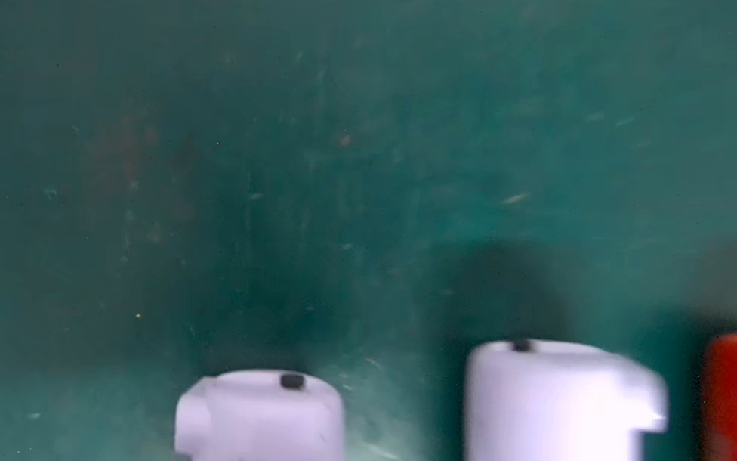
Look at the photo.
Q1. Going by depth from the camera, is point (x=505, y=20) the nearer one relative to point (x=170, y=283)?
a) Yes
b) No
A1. b) No

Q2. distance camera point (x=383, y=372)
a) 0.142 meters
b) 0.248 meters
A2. a) 0.142 meters

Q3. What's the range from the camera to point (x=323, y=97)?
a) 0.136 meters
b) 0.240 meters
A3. a) 0.136 meters

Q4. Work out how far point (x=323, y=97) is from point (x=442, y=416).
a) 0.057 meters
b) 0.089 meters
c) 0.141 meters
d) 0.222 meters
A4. b) 0.089 meters

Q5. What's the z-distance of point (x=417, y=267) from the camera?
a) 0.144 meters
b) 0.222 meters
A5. a) 0.144 meters

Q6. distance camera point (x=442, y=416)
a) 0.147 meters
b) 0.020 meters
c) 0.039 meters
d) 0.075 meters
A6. a) 0.147 meters

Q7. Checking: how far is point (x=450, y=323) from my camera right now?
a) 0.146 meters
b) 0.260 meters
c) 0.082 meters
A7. a) 0.146 meters

